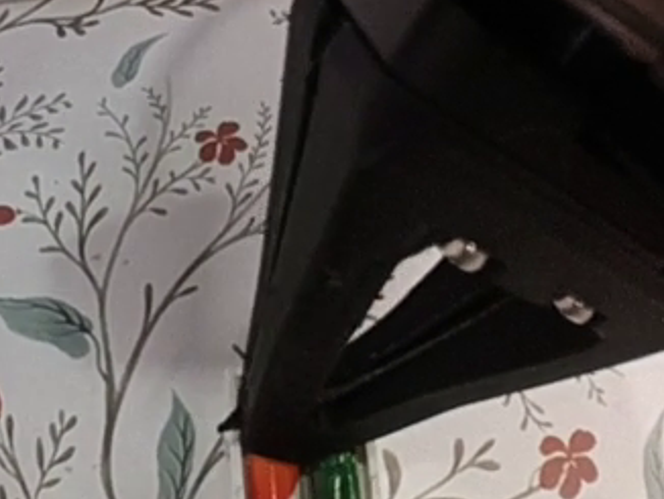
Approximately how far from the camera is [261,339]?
0.349ft

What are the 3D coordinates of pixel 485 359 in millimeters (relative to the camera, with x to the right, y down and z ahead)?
(25, 17, 109)

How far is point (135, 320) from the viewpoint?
0.519 feet

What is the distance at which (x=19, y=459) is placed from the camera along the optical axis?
0.453 ft

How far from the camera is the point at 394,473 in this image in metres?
0.154

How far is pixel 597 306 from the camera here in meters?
0.087

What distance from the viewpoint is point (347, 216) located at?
7.4cm

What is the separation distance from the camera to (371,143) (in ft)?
0.218

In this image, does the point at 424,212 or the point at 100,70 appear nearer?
the point at 424,212

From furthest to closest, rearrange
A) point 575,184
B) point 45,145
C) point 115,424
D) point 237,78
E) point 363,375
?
point 237,78, point 45,145, point 115,424, point 363,375, point 575,184

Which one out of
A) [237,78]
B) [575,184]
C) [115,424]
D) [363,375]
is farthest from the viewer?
[237,78]

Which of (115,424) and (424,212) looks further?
(115,424)

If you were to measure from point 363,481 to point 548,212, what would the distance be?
7.7cm

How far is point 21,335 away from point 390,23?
12.3cm

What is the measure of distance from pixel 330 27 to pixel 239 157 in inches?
3.96

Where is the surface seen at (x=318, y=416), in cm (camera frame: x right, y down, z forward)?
(-0.2, 2.9, 11.7)

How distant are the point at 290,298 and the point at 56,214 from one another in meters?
0.100

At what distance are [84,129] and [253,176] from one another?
48 mm

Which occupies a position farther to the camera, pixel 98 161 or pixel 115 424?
pixel 98 161

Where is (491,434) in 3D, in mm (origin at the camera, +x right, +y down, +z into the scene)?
(39, 44, 162)

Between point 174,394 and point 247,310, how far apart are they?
27 millimetres

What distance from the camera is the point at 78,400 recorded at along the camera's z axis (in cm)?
14.7

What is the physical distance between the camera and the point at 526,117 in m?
0.064
